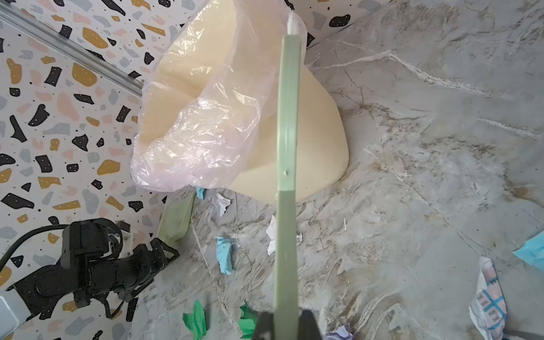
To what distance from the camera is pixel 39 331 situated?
71.8 cm

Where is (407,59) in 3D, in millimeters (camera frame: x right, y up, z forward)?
(225, 172, 468)

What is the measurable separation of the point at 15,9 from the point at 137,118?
1.190 feet

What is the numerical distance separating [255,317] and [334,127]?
0.324 metres

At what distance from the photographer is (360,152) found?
468 millimetres

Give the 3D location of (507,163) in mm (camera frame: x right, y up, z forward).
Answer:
(270, 7, 324)

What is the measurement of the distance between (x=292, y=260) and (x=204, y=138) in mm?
225

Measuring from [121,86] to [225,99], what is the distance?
0.779 meters

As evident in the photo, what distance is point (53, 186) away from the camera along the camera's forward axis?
77.5 centimetres

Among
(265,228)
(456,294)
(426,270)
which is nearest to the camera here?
(456,294)

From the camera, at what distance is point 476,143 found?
353 mm

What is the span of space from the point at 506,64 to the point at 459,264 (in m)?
0.247

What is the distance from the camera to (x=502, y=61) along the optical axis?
0.363m

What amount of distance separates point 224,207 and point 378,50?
0.439m

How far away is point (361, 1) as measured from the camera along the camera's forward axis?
0.584 m

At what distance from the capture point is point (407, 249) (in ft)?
1.209

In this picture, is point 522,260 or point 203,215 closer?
point 522,260

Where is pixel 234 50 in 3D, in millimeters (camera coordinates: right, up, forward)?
(-37, 112, 291)

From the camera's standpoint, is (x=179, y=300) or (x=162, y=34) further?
(x=162, y=34)

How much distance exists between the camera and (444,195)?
359mm

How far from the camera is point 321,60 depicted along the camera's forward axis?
62.3 centimetres

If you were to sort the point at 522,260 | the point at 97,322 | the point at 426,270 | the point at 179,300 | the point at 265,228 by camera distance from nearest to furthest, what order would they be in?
the point at 522,260 < the point at 426,270 < the point at 265,228 < the point at 179,300 < the point at 97,322
